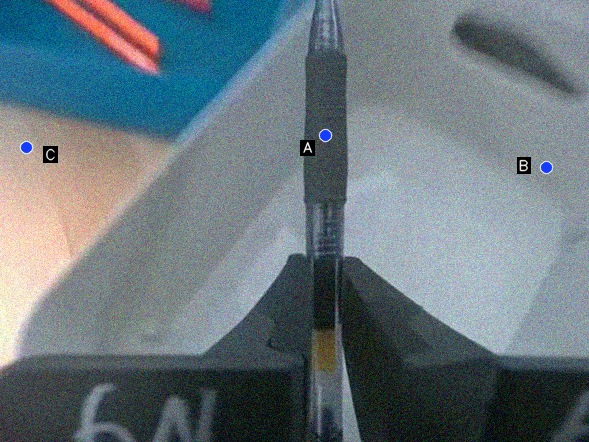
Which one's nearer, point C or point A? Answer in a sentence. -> Point A sits closer.
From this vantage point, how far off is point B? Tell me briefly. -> Maybe 187 mm.
